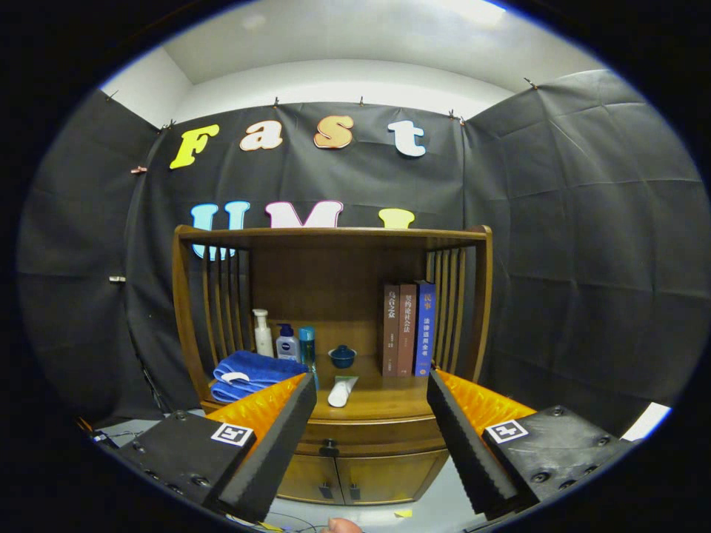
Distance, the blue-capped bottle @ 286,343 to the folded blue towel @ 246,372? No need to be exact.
18cm.
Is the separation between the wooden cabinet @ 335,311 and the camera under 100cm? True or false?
True.
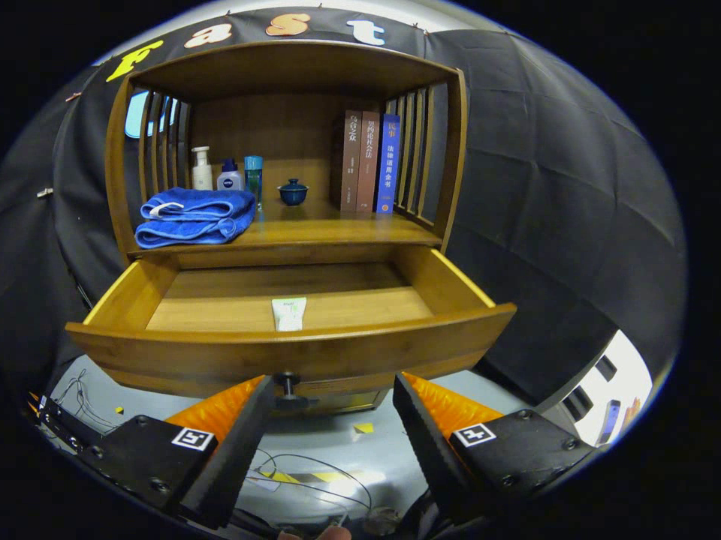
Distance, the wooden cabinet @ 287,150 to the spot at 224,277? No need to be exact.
41cm.
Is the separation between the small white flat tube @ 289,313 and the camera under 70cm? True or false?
True.
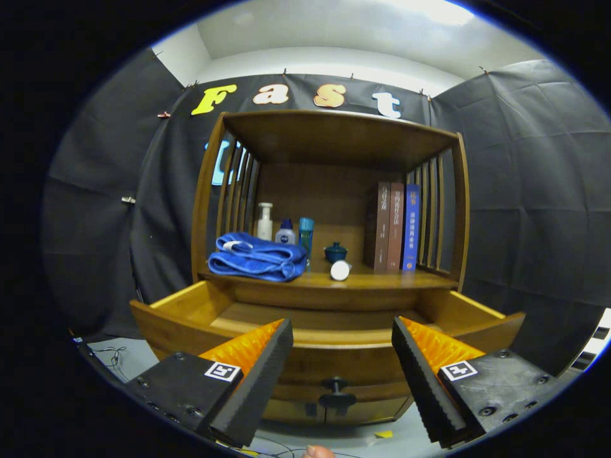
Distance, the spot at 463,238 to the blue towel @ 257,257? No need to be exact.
41cm.
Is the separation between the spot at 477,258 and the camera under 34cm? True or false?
False.
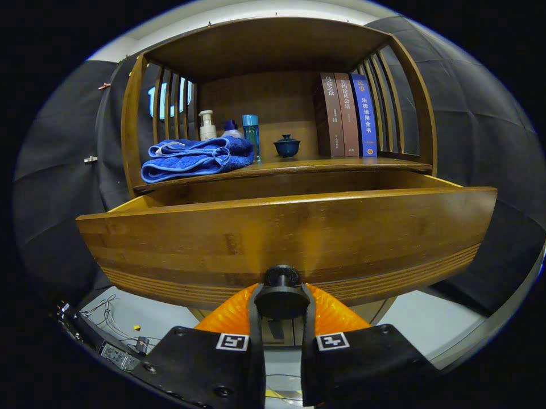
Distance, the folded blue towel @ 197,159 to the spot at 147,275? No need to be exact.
20cm.
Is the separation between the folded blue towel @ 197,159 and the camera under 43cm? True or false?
True.
